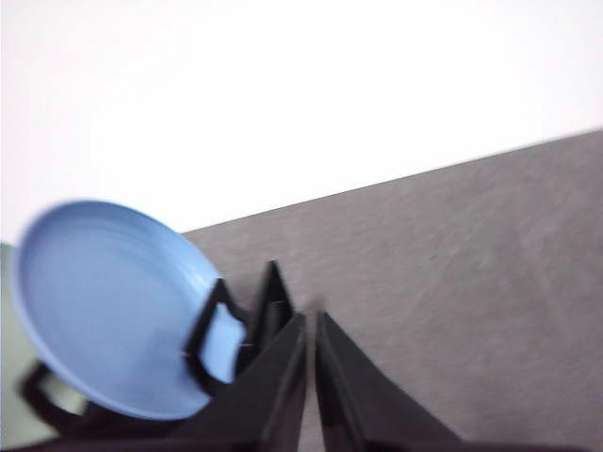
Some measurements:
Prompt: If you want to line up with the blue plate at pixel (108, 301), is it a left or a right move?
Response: Left

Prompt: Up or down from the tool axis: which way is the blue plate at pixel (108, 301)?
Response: Down

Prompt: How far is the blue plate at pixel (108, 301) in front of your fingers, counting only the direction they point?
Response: 7.7 inches

